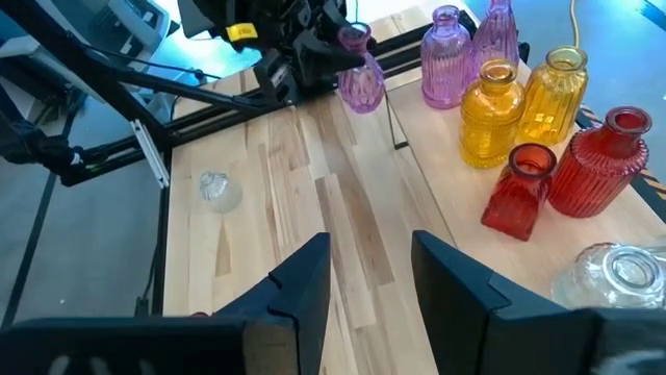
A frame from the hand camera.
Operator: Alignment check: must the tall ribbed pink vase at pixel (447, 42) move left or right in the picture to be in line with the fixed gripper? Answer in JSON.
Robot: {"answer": "left"}
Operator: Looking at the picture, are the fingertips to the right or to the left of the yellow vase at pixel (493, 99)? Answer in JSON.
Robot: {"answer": "left"}
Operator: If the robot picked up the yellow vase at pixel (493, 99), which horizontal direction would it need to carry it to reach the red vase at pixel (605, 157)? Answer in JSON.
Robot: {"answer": "right"}
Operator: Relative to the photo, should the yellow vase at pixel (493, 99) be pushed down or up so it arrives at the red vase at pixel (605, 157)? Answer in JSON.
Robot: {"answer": "down"}
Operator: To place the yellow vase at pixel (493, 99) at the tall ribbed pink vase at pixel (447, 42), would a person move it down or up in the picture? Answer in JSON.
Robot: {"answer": "up"}
